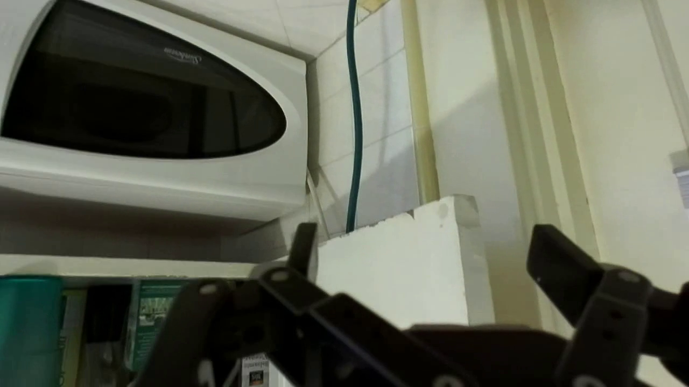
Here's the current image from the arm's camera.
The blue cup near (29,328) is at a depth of 16 inches.
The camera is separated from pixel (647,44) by 15 inches.
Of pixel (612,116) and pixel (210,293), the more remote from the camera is pixel (612,116).
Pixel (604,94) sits 16 inches from the camera.
